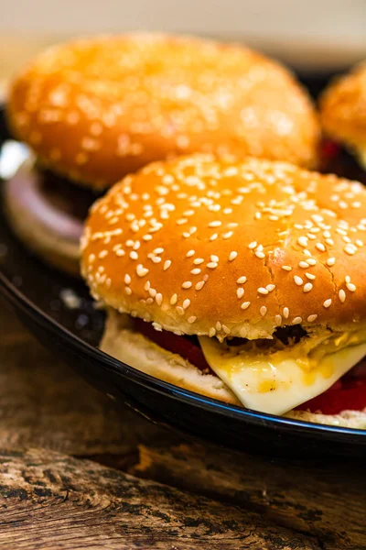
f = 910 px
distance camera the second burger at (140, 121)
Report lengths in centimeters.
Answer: Roughly 30.7 cm from the viewpoint.
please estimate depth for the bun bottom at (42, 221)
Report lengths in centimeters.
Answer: 31.7 cm from the camera.
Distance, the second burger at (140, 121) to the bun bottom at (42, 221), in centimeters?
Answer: I'd say 4.9 cm.
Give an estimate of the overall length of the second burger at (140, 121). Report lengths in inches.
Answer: Probably 4.2 in.
